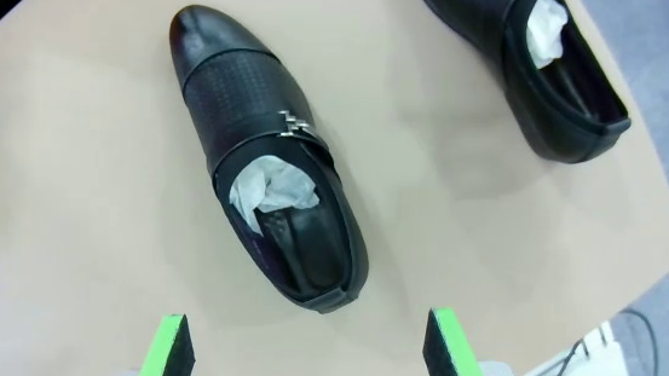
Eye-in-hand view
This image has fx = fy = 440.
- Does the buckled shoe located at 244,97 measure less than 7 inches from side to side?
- Yes
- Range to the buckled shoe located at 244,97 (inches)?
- 12 inches
